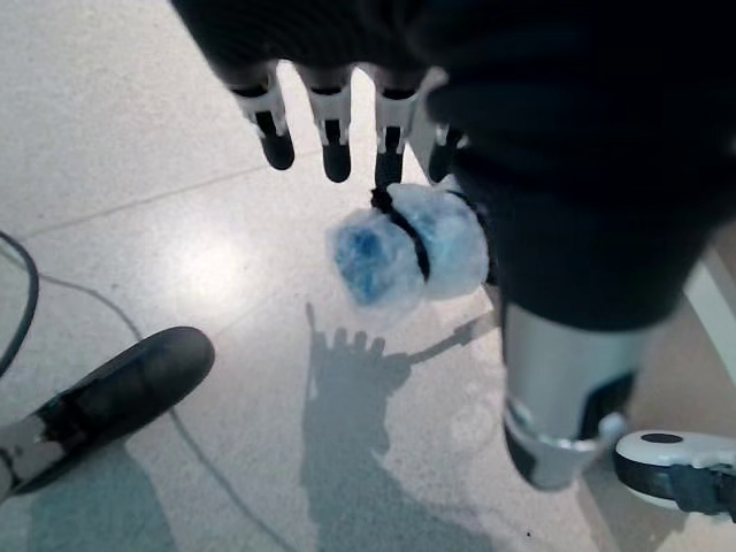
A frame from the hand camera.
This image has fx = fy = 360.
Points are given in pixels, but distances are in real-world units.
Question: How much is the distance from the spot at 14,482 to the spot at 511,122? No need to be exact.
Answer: 41 cm.

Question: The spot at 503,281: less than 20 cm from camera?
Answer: Yes.

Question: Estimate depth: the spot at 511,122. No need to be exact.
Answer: 8 cm.

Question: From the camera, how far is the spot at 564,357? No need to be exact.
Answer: 10 cm.

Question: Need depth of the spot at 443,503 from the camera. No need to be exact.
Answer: 41 cm.

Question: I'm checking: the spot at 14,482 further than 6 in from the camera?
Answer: Yes.

